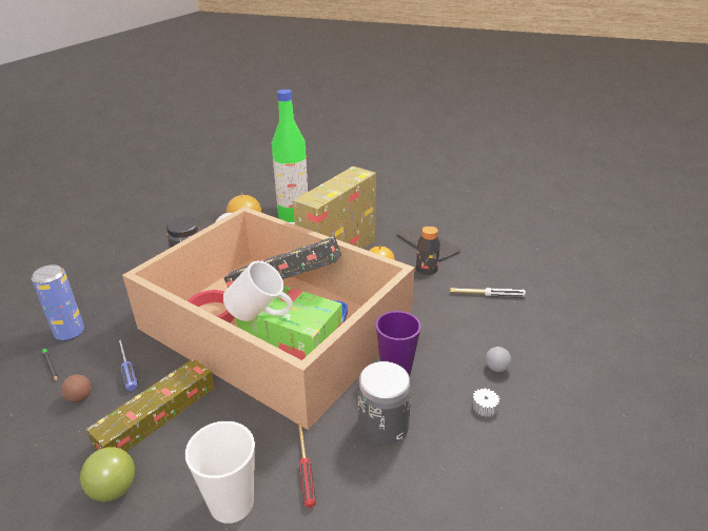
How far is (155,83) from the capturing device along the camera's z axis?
7.690ft

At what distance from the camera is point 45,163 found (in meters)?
1.65

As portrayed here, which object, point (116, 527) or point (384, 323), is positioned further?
point (384, 323)

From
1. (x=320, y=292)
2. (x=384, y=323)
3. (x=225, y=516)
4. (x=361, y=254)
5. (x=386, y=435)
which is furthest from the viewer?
(x=320, y=292)

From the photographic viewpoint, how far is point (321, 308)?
94.3 centimetres

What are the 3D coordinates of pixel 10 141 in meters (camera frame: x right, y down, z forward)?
(-1.145, -0.412, 1.804)

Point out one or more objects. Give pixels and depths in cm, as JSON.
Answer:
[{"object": "mug", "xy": [251, 297], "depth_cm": 86.0}, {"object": "bottle", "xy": [428, 252], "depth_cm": 111.4}, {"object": "screwdriver", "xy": [306, 475], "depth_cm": 73.4}]

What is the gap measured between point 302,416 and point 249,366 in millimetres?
110

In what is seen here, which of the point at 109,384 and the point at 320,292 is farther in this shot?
the point at 320,292

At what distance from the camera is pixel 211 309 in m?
1.05

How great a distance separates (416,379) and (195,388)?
348 millimetres

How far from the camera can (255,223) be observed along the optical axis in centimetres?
112.6

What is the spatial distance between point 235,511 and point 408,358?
336 millimetres

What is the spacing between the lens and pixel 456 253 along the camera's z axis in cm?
120.4

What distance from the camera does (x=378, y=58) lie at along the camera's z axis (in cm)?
262.0

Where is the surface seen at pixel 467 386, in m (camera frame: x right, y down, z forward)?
(0.178, 0.190, 0.889)

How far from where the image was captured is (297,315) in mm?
927

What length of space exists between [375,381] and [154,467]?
1.078ft
